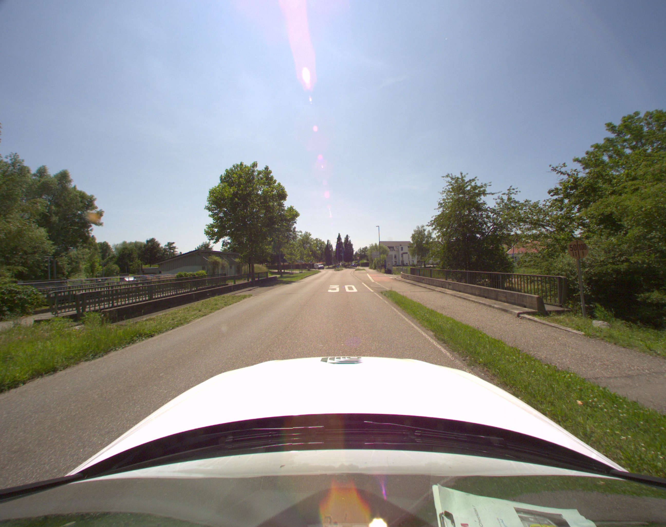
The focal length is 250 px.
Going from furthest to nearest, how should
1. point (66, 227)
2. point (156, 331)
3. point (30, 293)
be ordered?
1. point (66, 227)
2. point (30, 293)
3. point (156, 331)

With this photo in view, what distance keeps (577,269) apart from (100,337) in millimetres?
12151

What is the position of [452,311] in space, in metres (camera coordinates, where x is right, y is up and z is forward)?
(3.63, -1.54, 7.84)

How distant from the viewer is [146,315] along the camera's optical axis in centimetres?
835

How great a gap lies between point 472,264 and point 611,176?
11.4 metres

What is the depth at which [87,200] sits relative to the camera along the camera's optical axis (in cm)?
3422

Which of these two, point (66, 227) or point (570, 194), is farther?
point (66, 227)

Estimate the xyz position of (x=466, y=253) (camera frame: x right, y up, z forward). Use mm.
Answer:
(11045, 682, 21307)

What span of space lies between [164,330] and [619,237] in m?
11.7

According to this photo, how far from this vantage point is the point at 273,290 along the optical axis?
50.9ft

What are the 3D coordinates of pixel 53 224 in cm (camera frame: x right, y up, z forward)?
(-3332, 430, 2917)

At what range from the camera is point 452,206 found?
21.1 m

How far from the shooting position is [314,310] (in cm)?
795

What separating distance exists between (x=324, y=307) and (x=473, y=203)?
50.1 ft

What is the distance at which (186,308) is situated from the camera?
9.29 m

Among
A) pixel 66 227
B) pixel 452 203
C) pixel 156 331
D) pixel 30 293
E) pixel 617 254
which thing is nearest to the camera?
pixel 156 331

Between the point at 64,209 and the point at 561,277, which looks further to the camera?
the point at 64,209

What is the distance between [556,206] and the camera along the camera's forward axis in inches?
399

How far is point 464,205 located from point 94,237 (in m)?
47.2

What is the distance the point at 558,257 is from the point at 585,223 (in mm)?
3040

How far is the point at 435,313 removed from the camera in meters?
7.26

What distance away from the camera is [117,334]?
17.8 ft
